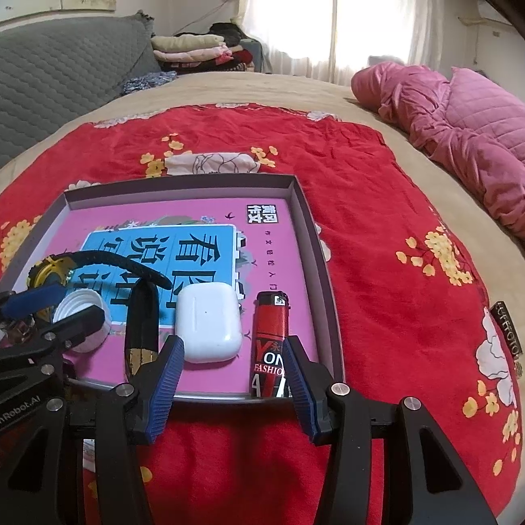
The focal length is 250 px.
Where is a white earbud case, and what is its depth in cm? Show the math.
Position in the image: (209, 323)
Opposite edges: (175, 326), (240, 319)
Size in pixels = √((240 - 175)² + (326 - 319)²) = 65 px
Physical size ≈ 4.3 cm
Depth = focal length · physical size / size in pixels = 250 · 4.3 / 65 = 16.5 cm
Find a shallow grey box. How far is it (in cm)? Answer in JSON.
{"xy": [179, 182], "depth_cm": 26.3}
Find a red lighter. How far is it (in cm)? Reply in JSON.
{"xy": [270, 343], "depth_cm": 15.5}
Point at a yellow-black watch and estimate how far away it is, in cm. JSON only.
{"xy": [50, 275], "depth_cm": 16.9}
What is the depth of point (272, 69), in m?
1.866
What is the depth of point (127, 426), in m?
0.060
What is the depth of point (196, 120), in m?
0.455
